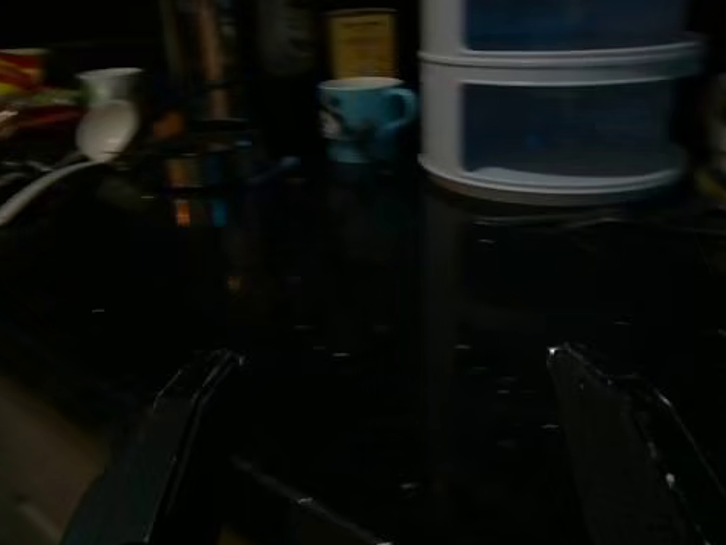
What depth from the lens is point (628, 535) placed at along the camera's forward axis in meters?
0.081

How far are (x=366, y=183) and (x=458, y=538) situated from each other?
1.422 ft

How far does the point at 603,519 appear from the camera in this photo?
88 mm

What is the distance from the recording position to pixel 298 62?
713 millimetres

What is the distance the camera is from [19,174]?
636 millimetres

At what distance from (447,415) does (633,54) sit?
350 mm

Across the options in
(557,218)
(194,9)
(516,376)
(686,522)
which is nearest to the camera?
(686,522)

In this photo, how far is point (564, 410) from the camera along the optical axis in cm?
10.7

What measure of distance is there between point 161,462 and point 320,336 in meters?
0.275

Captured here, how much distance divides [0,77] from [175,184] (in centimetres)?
44.7

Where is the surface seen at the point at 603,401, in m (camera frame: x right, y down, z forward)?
(0.035, 0.018, 0.092)

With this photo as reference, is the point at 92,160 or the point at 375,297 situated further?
the point at 92,160

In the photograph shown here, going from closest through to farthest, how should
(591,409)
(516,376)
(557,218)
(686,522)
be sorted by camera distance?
(686,522)
(591,409)
(516,376)
(557,218)

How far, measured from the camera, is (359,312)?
0.375m

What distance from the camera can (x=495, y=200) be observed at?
55.0 centimetres

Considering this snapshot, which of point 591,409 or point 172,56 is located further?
point 172,56

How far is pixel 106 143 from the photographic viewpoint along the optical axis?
753 millimetres

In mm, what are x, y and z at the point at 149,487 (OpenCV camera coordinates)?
(-24, 24, 72)

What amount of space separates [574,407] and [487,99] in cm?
48.5

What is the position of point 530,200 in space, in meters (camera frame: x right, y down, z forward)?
(0.142, -0.062, 0.535)

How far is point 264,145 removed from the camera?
682 millimetres

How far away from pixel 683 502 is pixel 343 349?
0.271 metres
